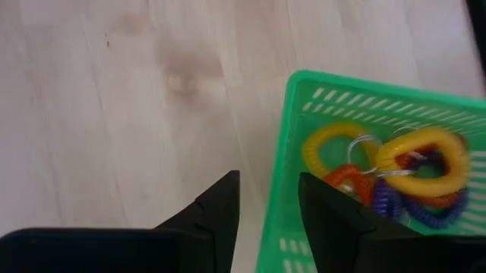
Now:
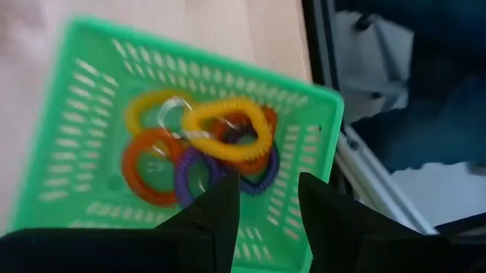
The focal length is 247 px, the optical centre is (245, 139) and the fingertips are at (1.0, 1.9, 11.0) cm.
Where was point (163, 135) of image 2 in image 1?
[351, 172]
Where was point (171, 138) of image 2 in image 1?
[359, 175]
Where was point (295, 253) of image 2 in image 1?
out of view
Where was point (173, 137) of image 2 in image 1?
[360, 174]
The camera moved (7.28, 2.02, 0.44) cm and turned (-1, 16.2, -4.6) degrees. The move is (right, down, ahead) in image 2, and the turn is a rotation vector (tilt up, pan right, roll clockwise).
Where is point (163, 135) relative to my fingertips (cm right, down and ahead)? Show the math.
In image 1: (351, 172)
Lens distortion: small
Corrected for the turn = (351, 172) rotated by (1, -16.2, 4.6) degrees = (273, 170)
Parallax in x = 273 - 163 = 110 px
Pixels from centre = 273 - 245 = 28 px
Depth = (focal length * move right - pixels from centre * move ahead) / parallax = (247 * 7.28 - 28 * 0.44) / 110 = (1798.16 - 12.32) / 110 = 1785.84 / 110 = 16.2 cm
Right of the camera = (x - centre x) * depth / focal length = (163 - 245) * 16.2 / 247 = -5.4 cm
Down from the camera = (y - centre y) * depth / focal length = (135 - 139) * 16.2 / 247 = -0.3 cm
From the fingertips = (right, down, depth) - fingertips = (-5.4, -0.3, 16.2) - (1.0, 1.9, 11.0) = (-6.4, -2.2, 5.2) cm
If I closed now, would that point be between the fingertips? no
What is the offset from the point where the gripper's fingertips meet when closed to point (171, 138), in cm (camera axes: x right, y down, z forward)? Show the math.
In image 1: (359, 175)
Lens distortion: small
Corrected for the turn = (359, 175) rotated by (1, -16.2, 4.6) degrees = (279, 173)
Parallax in x = 279 - 171 = 108 px
Pixels from centre = 279 - 245 = 34 px
Depth = (focal length * move right - pixels from centre * move ahead) / parallax = (247 * 7.28 - 34 * 0.44) / 108 = (1798.16 - 14.96) / 108 = 1783.2 / 108 = 16.5 cm
Right of the camera = (x - centre x) * depth / focal length = (171 - 245) * 16.5 / 247 = -4.9 cm
Down from the camera = (y - centre y) * depth / focal length = (138 - 139) * 16.5 / 247 = -0.1 cm
From the fingertips = (right, down, depth) - fingertips = (-4.9, -0.1, 16.5) - (1.0, 1.9, 11.0) = (-5.9, -2.0, 5.5) cm
If I closed now, would that point be between the fingertips? no
